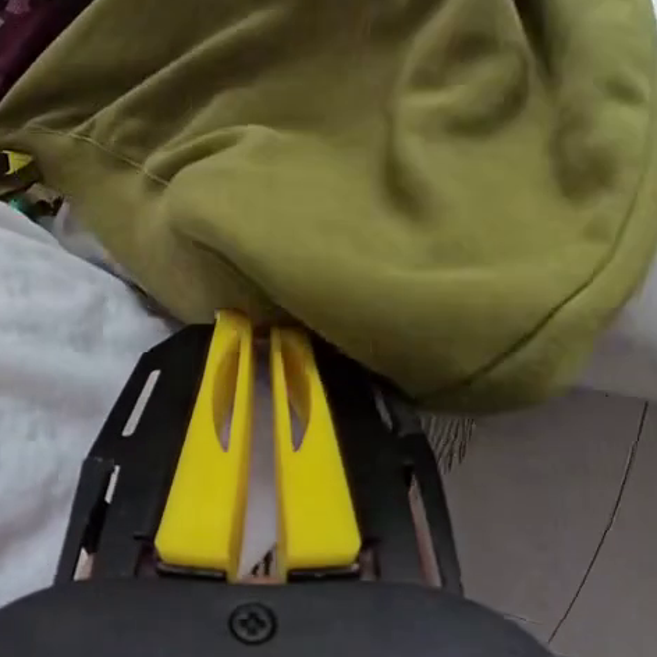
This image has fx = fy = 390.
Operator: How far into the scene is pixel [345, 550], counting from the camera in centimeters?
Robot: 6 centimeters
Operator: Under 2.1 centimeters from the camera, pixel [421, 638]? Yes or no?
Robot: no
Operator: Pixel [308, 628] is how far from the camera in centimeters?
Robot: 4 centimeters
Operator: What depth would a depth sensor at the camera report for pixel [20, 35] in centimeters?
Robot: 67 centimeters
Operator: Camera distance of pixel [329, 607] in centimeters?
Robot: 5 centimeters
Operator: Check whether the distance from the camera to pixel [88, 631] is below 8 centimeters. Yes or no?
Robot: yes
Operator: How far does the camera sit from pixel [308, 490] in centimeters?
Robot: 7 centimeters
